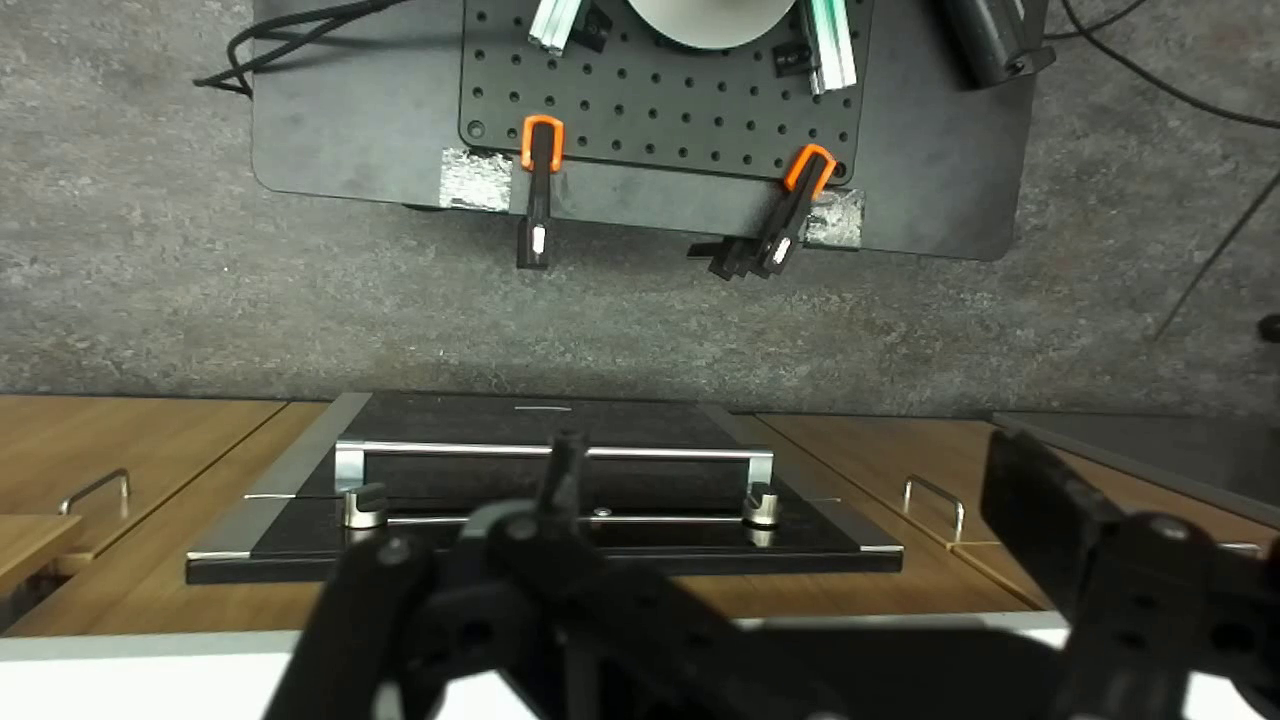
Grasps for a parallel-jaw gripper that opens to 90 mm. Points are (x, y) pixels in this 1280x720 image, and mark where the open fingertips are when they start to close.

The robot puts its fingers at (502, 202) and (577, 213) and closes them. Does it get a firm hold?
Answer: Yes

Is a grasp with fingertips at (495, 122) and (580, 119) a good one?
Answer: No

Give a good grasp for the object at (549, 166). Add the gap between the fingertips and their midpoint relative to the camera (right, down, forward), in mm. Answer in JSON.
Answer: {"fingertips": [[514, 192], [562, 195]], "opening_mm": 35, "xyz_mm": [-77, -125, 543]}

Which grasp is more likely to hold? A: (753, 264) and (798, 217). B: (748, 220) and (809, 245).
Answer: B

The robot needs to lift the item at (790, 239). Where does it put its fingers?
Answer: [[767, 196], [811, 223]]

